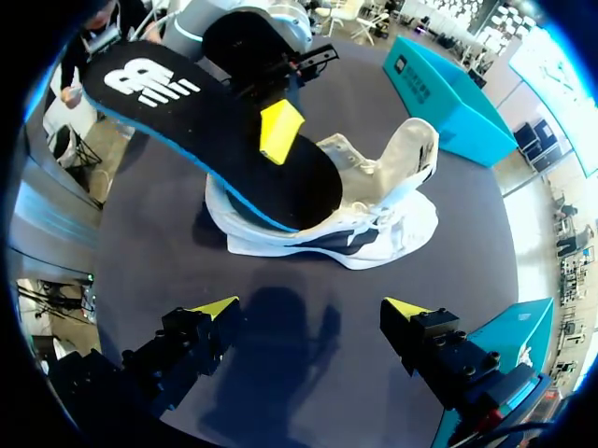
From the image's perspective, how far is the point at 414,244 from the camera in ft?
0.747

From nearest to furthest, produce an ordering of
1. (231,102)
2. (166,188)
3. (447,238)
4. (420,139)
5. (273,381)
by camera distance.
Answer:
(231,102), (420,139), (273,381), (166,188), (447,238)

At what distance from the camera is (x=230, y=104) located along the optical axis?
92 millimetres

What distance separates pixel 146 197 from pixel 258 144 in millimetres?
262

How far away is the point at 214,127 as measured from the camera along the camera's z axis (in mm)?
83

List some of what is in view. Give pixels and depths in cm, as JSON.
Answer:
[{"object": "black insole", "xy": [206, 131], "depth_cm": 7.8}]

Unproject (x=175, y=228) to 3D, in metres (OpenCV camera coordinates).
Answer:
(-0.192, -0.002, 0.228)

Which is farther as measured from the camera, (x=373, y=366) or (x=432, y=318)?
(x=373, y=366)

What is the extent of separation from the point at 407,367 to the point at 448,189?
37.8 centimetres

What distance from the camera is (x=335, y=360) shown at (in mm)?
213

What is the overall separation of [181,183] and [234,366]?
0.270 meters

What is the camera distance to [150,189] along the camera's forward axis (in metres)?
0.235

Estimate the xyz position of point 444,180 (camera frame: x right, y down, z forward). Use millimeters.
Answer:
(272, -101, 330)

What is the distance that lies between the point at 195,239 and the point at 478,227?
52.8 centimetres

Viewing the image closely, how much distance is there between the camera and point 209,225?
238mm

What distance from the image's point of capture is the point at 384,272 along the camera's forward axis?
256 millimetres

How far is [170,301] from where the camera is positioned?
0.200 meters

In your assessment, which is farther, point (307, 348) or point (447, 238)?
point (447, 238)
